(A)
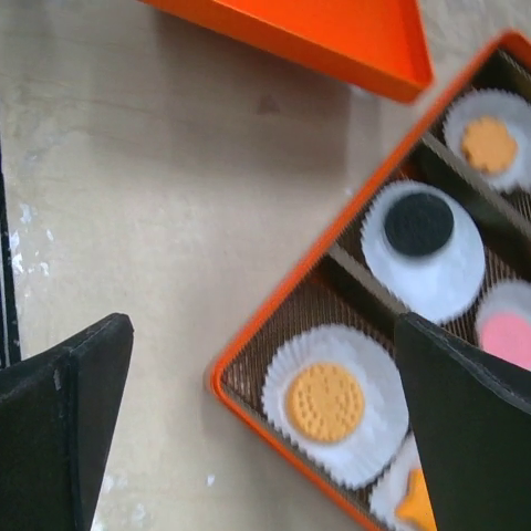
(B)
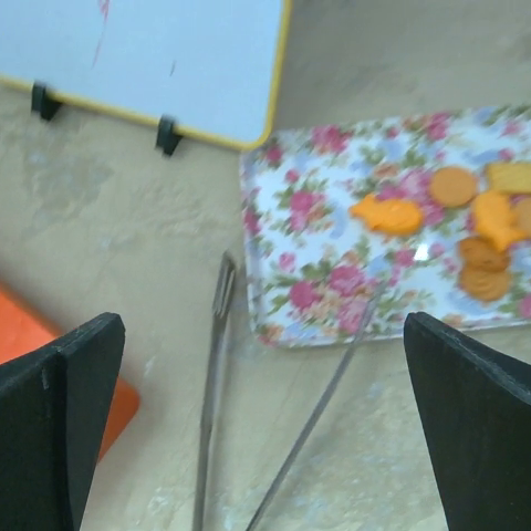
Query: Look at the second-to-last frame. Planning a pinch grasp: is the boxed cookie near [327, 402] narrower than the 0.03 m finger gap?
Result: No
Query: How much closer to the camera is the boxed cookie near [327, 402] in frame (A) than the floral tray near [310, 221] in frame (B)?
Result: 0.15 m
